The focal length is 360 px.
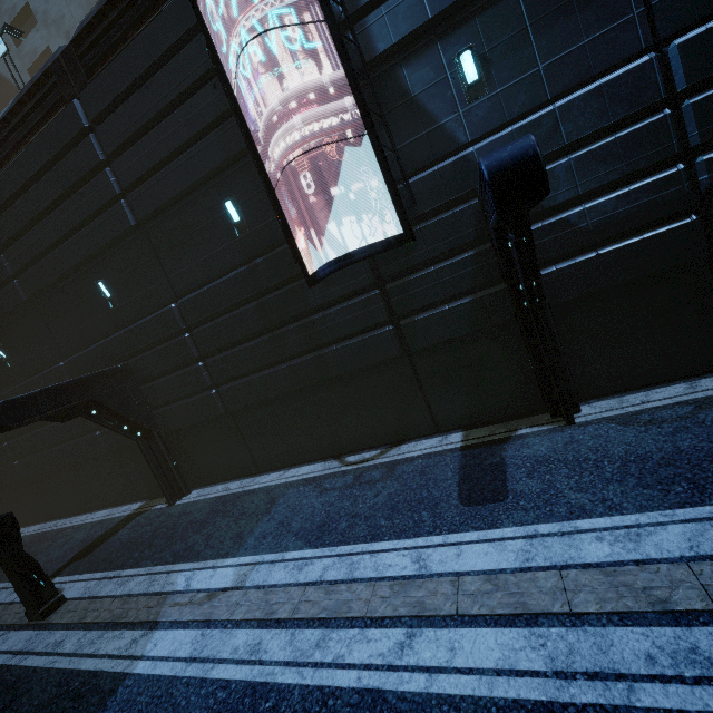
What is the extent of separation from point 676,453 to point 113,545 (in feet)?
45.3

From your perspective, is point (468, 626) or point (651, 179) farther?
point (651, 179)

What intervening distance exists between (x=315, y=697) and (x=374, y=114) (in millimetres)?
9847

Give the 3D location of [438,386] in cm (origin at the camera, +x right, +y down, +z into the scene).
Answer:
(204, 74, 888)

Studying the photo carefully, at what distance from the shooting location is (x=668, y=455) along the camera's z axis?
5453 mm

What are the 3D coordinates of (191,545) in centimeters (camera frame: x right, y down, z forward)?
(-404, 461, 870)

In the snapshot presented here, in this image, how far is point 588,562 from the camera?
171 inches

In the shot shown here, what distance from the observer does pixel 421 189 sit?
7.62 m

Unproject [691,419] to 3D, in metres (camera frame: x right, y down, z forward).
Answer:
(5.66, 1.06, 6.02)

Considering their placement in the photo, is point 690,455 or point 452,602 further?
point 690,455

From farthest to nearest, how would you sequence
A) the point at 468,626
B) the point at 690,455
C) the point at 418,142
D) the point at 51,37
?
1. the point at 51,37
2. the point at 418,142
3. the point at 690,455
4. the point at 468,626

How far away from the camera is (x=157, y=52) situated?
340 inches

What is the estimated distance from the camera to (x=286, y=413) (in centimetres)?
1055

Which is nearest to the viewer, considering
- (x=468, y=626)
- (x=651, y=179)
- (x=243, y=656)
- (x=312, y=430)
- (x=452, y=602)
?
(x=468, y=626)

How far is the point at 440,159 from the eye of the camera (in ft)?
25.4

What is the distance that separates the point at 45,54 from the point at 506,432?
3990cm

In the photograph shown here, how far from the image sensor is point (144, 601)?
716cm

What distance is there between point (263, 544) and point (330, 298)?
5.74 m

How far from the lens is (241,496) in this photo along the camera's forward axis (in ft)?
34.1

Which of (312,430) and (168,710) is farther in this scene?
(312,430)

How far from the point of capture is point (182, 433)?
39.8 feet

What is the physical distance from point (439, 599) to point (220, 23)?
1187 centimetres

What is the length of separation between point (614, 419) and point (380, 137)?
7524mm
